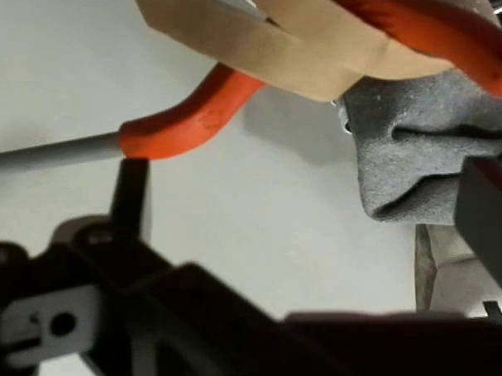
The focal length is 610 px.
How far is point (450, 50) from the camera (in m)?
0.176
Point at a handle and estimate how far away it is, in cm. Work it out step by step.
Location: (164, 134)
Edges: (127, 156), (251, 77)
Size in pixels = √((251 − 127)² + (156 − 77)²) = 147 px
True size ≈ 4.9 cm
Distance = focal length × true size / size in pixels = 610 × 4.9 / 147 = 20.3 cm
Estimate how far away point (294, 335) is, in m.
0.081
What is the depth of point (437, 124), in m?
0.323
